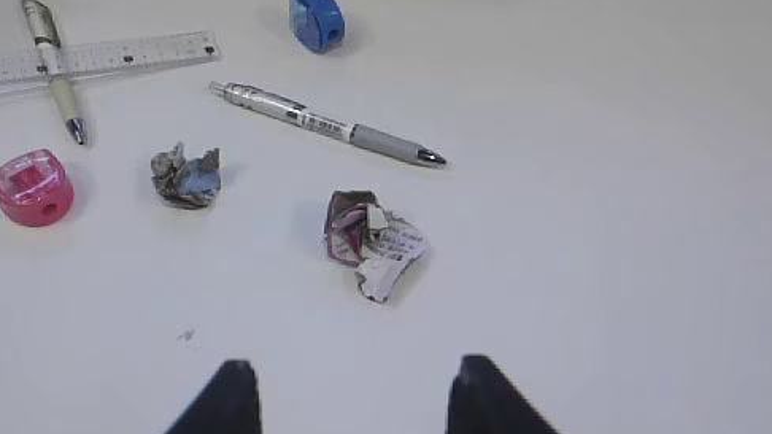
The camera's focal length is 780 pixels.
(1) To set a cup at the far left of the pair in the image, next to which object should it go, the small paper wad at [370, 239] or the pen at [247, 96]?
Solution: The pen.
(2) If I poke the left side of the translucent pink plastic sharpener at [30, 186], as seen in the image, does it move closer to the small paper wad at [370, 239]?
Solution: Yes.
(3) In top-left-origin pixel coordinates, would checking whether the y of the pen at [247, 96] exceeds the y of the small paper wad at [370, 239] return true?
Solution: No.
(4) If the translucent pink plastic sharpener at [30, 186] slid into the pen at [247, 96], which way would the pen at [247, 96] get knocked from the camera's view, right or left?
Solution: Right.
(5) In standard image coordinates, where y grows downward, which of the small paper wad at [370, 239] or the pen at [247, 96] has the larger y value?
Solution: The small paper wad.
